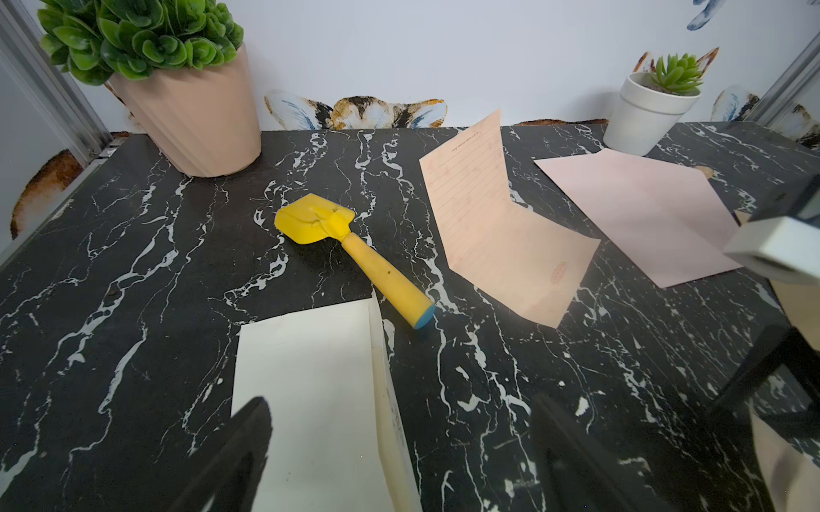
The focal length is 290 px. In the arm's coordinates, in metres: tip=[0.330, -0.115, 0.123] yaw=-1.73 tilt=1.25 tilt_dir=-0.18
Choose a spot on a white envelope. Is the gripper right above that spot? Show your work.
White envelope: pixel (310, 399)
Where the gripper would land: (388, 475)
Offset right in the picture ≈ -0.056 m
Offset up in the picture ≈ 0.041 m
Picture right, in the arm's axes = (cos(yaw), sin(yaw)) = (cos(-1.73), sin(-1.73)) = (-0.159, -0.987)
Picture up, in the arm's axes = (-sin(yaw), cos(yaw)) = (0.987, -0.159)
Move = offset right × picture right + offset up × picture up = -0.056 × (-0.159, -0.987) + 0.041 × (0.987, -0.159) = (0.049, 0.049) m
Target = tip + move = (0.330, -0.115) + (0.049, 0.049) = (0.379, -0.066) m
Length of the move = √(0.049² + 0.049²) = 0.069 m
Lined up (within 0.02 m)? 0.069 ≥ 0.02, so no
